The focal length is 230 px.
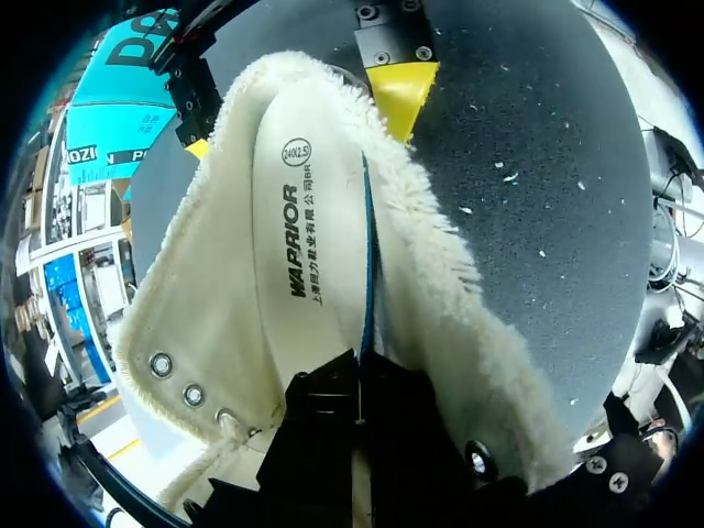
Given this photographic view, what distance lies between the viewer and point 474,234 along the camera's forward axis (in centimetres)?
8.6

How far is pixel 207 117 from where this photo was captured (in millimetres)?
70

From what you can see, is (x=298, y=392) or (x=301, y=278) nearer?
(x=298, y=392)

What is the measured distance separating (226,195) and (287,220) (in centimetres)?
2.9

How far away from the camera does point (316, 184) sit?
0.268 ft

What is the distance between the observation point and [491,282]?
3.46 inches

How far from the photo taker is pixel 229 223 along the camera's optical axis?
8.5 cm

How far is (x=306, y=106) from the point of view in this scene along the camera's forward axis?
7.1 cm

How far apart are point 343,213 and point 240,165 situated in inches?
2.00

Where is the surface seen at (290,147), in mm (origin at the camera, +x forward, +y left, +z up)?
(79, 26, 48)

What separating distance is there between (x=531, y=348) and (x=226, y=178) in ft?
0.520

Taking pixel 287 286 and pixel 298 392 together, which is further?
pixel 287 286

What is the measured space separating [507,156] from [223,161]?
0.115 m

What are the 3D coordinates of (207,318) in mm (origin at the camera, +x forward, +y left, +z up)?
(77, 60, -19)

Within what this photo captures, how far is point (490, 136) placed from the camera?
0.073m

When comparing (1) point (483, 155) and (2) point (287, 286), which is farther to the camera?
(2) point (287, 286)

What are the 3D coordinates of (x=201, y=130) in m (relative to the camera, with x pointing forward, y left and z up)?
(0.073, 0.071, 0.063)

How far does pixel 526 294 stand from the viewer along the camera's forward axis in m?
0.083

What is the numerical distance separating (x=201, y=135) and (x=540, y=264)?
161mm

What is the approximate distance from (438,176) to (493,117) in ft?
0.127

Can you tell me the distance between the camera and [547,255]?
0.075 meters
